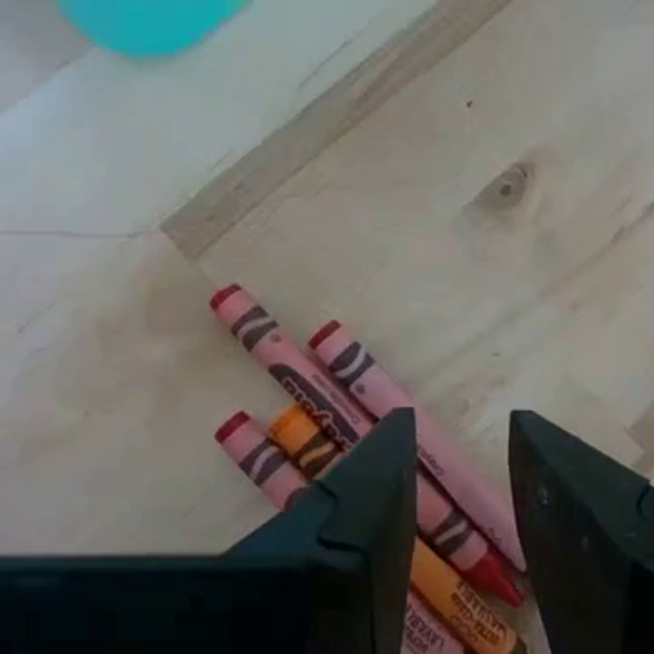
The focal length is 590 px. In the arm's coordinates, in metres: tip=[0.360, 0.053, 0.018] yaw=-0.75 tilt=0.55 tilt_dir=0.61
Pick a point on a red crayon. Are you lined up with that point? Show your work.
Red crayon: pixel (462, 545)
Spot straight below the gripper: (445, 436)
Error right in the picture ≈ 0.002 m
Error up in the picture ≈ -0.023 m
Picture right, in the arm's axes = (cos(yaw), sin(yaw)) = (cos(-0.75), sin(-0.75)) = (0.732, -0.682)
Picture up, in the arm's axes = (-sin(yaw), cos(yaw)) = (0.682, 0.732)
Move = error right × picture right + error up × picture up = 0.002 × (0.732, -0.682) + (-0.023) × (0.682, 0.732) = (-0.014, -0.018) m
Target = tip + move = (0.360, 0.053) + (-0.014, -0.018) = (0.346, 0.035) m
Distance to move = √((-0.014)² + (-0.018)²) = 0.023 m
Lined up (within 0.02 m)? 0.023 ≥ 0.02, so no
